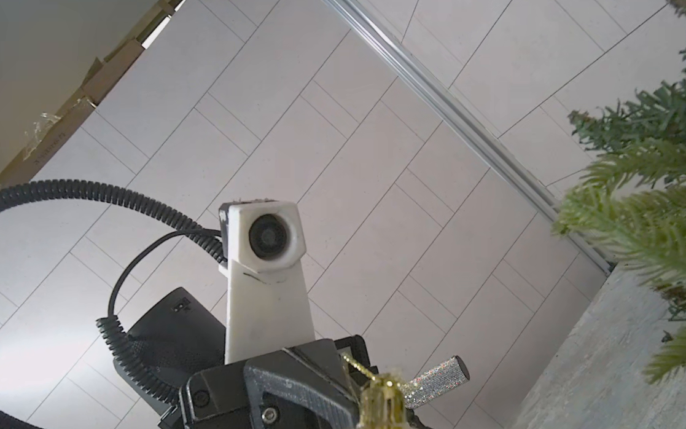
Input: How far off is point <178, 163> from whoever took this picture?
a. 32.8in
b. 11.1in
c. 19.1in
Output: a
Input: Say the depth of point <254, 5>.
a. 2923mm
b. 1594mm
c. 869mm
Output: c
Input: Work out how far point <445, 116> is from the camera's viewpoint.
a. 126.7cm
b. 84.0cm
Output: b
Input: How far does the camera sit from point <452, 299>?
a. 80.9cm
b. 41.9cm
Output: a
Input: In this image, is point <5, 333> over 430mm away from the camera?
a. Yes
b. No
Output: a
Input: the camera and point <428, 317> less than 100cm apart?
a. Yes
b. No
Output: a
